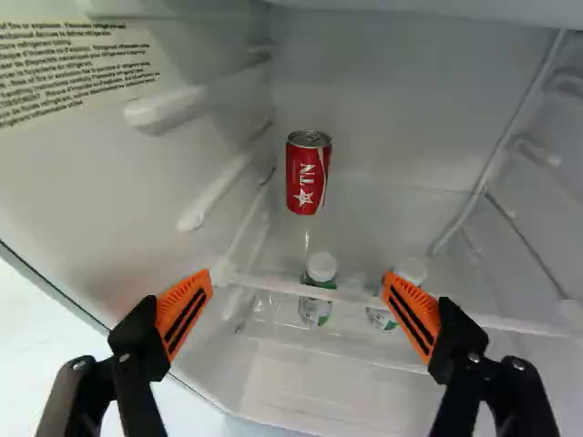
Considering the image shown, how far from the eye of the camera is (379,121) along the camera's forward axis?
1.147 ft

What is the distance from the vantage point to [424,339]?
0.408 feet

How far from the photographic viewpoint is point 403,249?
48.8 centimetres

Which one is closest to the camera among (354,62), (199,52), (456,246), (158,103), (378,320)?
(158,103)

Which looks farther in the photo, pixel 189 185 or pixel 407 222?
pixel 407 222

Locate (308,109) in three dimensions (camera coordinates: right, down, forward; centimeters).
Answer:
(1.1, -19.8, 35.8)

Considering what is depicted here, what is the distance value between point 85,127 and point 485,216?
0.50 meters

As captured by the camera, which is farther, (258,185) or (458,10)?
(258,185)

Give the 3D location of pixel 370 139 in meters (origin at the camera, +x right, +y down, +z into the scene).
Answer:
(0.117, -0.152, 0.369)

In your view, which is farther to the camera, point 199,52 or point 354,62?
point 354,62

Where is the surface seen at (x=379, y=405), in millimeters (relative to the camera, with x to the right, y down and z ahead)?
(164, 373, 453)

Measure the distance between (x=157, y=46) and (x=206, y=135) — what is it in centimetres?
7.2

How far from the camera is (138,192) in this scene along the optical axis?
0.445 ft

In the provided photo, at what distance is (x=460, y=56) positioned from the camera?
0.927 feet

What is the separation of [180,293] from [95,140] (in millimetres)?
95

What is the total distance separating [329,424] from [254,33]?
658 millimetres

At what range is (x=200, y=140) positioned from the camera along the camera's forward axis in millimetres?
189

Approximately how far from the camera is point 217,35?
7.26 inches

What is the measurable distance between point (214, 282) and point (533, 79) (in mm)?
486

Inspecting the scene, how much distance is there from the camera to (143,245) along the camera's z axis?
146 mm

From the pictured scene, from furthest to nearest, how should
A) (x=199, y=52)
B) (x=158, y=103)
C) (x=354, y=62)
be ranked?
(x=354, y=62) > (x=199, y=52) > (x=158, y=103)

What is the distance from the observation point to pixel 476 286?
14.47 inches

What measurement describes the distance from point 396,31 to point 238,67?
0.22 m
